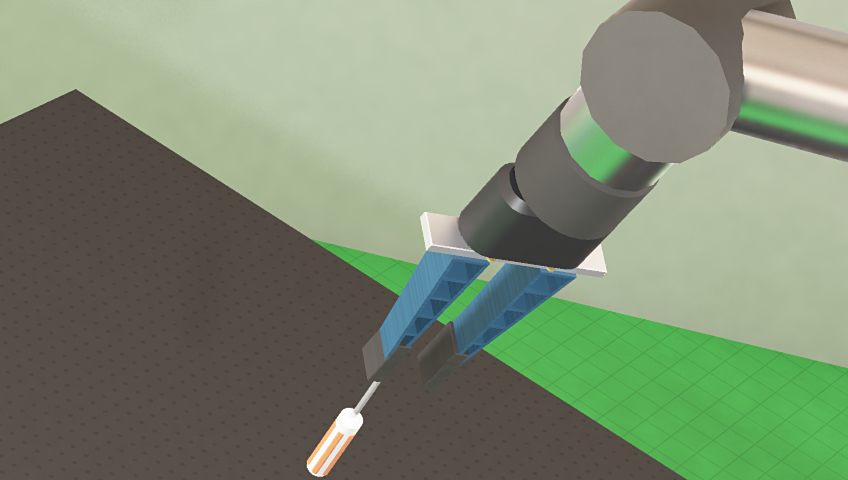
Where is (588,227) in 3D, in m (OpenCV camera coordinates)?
(0.077, -0.006, 1.474)

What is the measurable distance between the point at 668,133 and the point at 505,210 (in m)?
0.119

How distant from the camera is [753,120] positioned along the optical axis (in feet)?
4.560

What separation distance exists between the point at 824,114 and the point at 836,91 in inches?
0.45

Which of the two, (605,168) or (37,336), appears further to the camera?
(37,336)

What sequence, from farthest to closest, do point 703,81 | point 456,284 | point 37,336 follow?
point 37,336 → point 456,284 → point 703,81

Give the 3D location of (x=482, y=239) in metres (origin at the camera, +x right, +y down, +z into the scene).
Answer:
(0.028, 0.000, 1.501)

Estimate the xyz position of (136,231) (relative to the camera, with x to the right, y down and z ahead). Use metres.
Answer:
(-0.213, -0.006, 2.328)

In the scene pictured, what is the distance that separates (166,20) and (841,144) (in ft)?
8.454

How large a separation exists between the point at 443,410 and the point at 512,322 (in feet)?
2.190

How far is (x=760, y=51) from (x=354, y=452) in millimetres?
849

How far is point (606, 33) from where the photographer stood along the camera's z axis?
1388 millimetres

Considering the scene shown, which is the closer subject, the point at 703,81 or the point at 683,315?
the point at 703,81

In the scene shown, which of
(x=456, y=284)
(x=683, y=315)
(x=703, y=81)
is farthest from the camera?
(x=683, y=315)

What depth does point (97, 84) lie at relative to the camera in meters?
3.952

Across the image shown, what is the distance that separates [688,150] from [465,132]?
8.415ft

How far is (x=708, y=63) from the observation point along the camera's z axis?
136.9 cm

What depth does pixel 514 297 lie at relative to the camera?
1.556 metres

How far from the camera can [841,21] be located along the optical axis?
3830 millimetres

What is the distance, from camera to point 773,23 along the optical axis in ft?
4.565

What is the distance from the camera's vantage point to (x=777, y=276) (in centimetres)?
404.3

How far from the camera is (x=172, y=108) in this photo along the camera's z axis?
3964 millimetres

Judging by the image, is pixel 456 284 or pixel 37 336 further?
pixel 37 336
